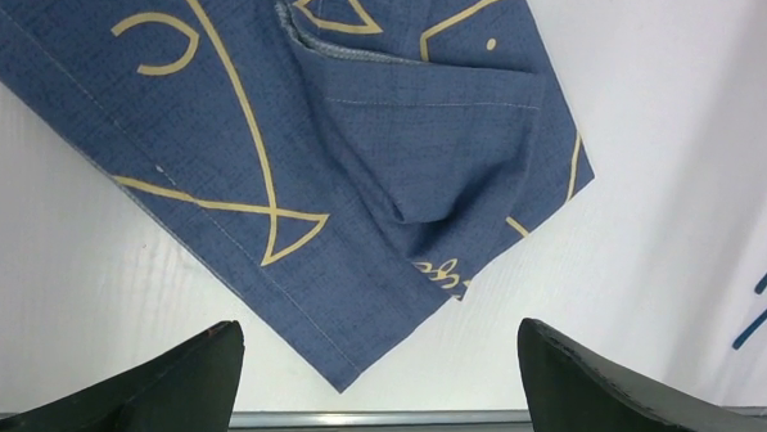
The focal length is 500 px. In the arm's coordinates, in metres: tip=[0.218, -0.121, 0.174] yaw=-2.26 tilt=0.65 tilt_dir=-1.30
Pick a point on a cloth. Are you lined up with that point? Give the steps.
Cloth: pixel (347, 131)
Spot straight below the gripper: (270, 211)
Offset right in the picture ≈ 0.037 m
Offset up in the picture ≈ 0.045 m
Picture right, in the arm's axes = (cos(yaw), sin(yaw)) = (cos(-2.26), sin(-2.26)) = (-0.636, -0.772)
Picture up, in the arm's axes = (-sin(yaw), cos(yaw)) = (0.772, -0.636)
Move = offset right · picture right + offset up · picture up = 0.037 · (-0.636, -0.772) + 0.045 · (0.772, -0.636) = (0.011, -0.057) m
Target = tip + move = (0.218, -0.121) + (0.011, -0.057) = (0.229, -0.178) m
Length of the move = √(0.011² + (-0.057)²) = 0.058 m
Lined up (within 0.02 m)? 0.058 ≥ 0.02, so no
